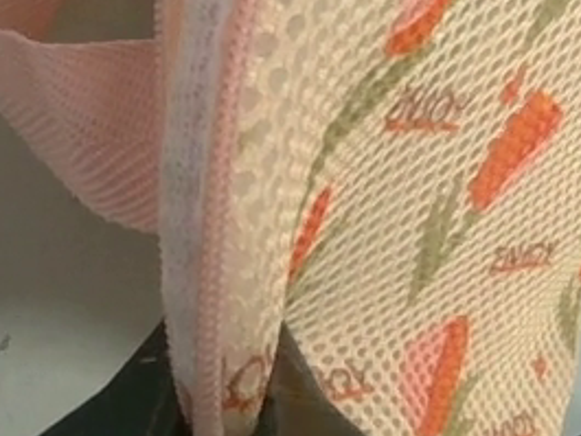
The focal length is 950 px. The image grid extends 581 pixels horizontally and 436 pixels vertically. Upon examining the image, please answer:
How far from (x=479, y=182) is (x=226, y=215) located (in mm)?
67

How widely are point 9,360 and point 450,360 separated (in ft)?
0.267

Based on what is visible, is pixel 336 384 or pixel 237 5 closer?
pixel 237 5

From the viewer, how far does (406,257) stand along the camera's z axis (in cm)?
15.3

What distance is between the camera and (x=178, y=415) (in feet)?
0.351

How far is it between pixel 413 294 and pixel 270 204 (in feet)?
0.199

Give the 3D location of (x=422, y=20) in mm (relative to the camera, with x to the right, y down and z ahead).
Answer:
(17, -25, 121)

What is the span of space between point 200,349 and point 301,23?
0.037 m

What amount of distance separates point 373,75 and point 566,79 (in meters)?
0.057

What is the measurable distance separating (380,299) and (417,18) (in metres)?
0.051

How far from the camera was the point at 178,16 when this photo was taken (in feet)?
0.315

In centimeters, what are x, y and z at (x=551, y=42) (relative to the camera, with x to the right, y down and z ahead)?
(4.1, -2.8, 15.2)

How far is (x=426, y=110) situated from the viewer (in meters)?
0.136

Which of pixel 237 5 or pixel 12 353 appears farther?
pixel 12 353

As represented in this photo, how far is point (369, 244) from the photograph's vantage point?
144 mm

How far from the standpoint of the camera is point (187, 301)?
0.106m

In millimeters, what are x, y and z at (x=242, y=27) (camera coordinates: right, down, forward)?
(-5, -19, 97)

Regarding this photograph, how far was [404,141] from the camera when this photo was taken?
13.6 cm

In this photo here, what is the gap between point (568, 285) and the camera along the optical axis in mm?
205

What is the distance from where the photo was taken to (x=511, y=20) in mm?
140
